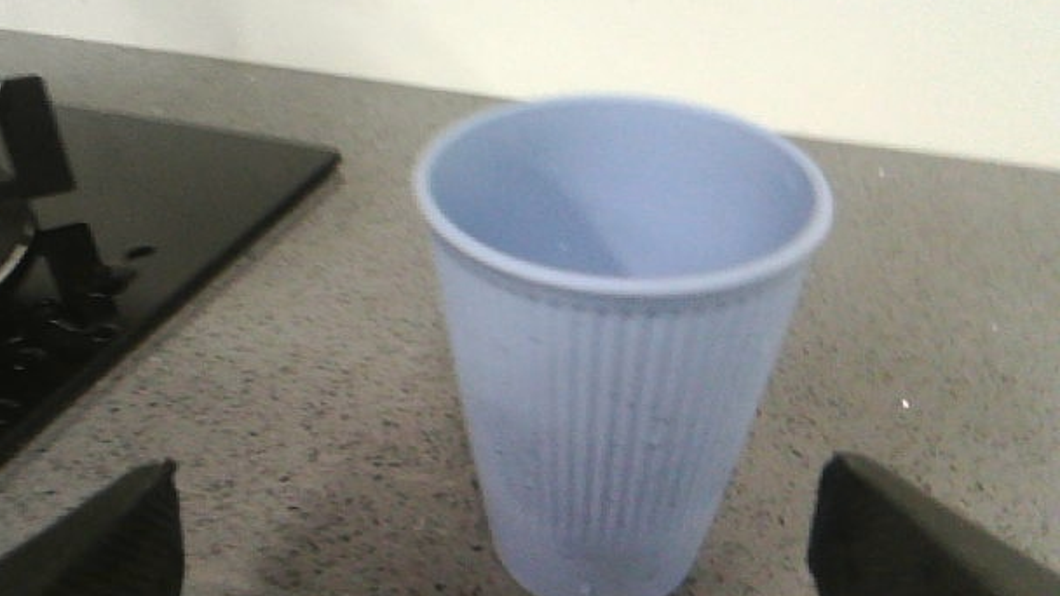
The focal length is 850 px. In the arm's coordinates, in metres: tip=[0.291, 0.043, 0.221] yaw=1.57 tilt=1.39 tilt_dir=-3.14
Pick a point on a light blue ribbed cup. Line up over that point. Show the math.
Light blue ribbed cup: pixel (618, 359)
Going straight down, the gripper lands: below the picture
Gap right in the picture ≈ 0.019 m
Gap up in the picture ≈ 0.039 m
Picture right, in the arm's axes = (cos(yaw), sin(yaw)) = (cos(1.57), sin(1.57)) = (0.001, 1.000)
Picture up, in the arm's axes = (-sin(yaw), cos(yaw)) = (-1.000, 0.001)
Move = gap right · picture right + gap up · picture up = 0.019 · (0.001, 1.000) + 0.039 · (-1.000, 0.001) = (-0.039, 0.019) m
Target = tip + move = (0.291, 0.043) + (-0.039, 0.019) = (0.252, 0.062) m
Length of the move = √((-0.039)² + 0.019²) = 0.043 m
Lined up before the move (within 0.02 m)? 0.043 ≥ 0.02, so no
